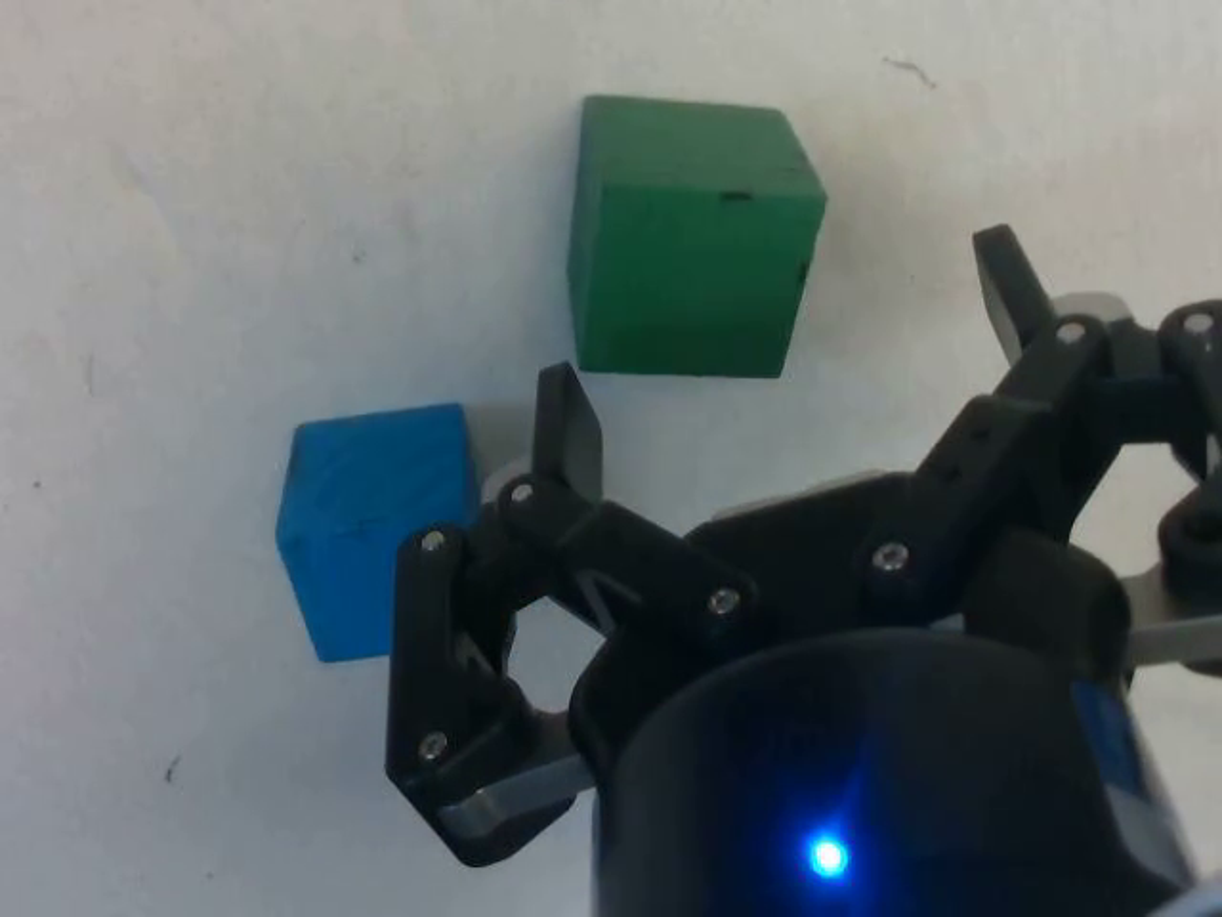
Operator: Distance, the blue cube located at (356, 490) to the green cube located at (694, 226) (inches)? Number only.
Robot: 4.7
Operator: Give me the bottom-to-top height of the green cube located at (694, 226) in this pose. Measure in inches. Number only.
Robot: 2.0
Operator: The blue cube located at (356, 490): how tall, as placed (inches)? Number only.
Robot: 2.0
